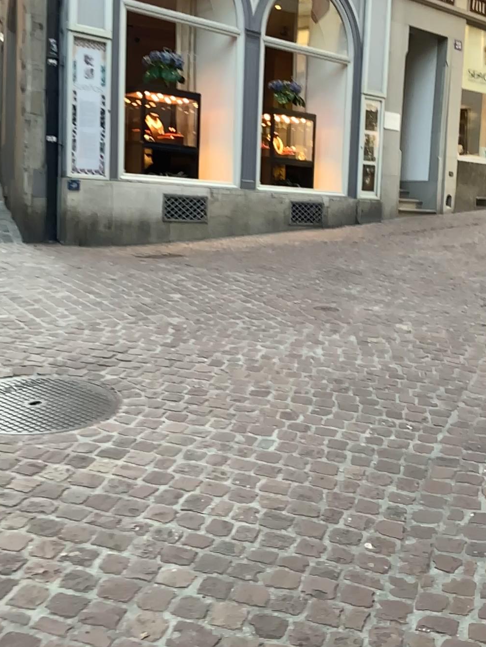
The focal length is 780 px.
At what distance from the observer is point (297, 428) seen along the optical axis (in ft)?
11.0

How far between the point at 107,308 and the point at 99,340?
675 millimetres

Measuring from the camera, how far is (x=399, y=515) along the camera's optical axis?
8.74ft

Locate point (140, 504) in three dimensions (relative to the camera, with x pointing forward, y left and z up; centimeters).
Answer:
(263, 34, -59)

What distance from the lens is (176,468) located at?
9.54 feet

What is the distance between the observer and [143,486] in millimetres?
2755

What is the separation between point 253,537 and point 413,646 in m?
0.63

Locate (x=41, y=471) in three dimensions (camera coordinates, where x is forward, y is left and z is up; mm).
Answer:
(2813, 703, -517)

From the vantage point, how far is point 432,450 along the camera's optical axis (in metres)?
3.21

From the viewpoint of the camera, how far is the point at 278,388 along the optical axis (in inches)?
150

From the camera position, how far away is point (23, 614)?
2.05 metres

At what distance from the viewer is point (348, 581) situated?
7.46 feet

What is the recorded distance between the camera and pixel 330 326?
4965mm

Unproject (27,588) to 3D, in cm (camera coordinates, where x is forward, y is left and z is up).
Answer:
(216, 57, -70)
